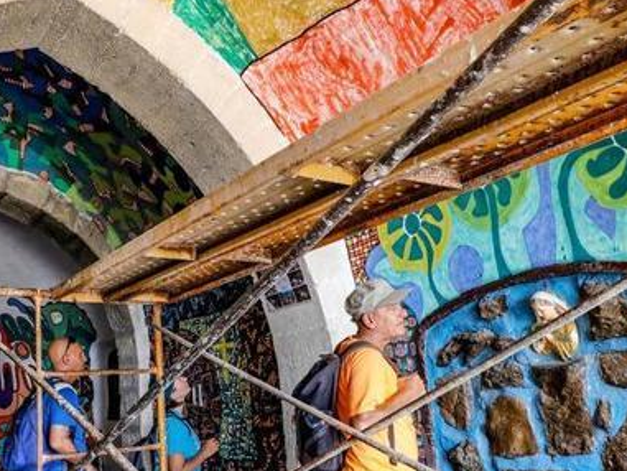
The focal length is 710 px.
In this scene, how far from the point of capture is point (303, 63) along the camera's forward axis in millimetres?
3822

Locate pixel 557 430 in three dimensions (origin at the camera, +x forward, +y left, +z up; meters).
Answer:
(3.16, -1.04, -0.85)

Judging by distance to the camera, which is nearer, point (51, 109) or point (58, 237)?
point (51, 109)

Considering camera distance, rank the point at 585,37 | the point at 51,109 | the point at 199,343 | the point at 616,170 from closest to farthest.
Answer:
the point at 585,37, the point at 199,343, the point at 616,170, the point at 51,109

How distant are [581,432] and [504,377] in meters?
0.41

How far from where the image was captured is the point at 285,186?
201 cm

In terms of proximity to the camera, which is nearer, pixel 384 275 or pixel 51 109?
pixel 384 275

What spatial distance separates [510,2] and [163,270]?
1.85m

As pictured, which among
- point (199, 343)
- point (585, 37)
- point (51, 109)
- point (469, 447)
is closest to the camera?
point (585, 37)

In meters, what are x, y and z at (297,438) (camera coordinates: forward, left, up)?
(4.25, 0.11, -1.24)

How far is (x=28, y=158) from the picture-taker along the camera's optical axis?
5319mm

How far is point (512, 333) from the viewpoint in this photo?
330 centimetres

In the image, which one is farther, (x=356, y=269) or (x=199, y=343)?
(x=356, y=269)

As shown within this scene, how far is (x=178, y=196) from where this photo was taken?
195 inches

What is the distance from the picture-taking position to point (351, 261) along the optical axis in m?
4.04

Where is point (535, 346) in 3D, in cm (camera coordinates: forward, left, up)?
(322, -96, -50)

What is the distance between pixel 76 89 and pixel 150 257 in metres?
2.28

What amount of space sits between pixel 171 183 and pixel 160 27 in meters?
1.35

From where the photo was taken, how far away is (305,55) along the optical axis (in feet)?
12.4

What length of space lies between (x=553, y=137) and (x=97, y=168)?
4132 millimetres

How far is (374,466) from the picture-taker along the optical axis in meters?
2.84

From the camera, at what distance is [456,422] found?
140 inches

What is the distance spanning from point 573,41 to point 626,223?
1720mm
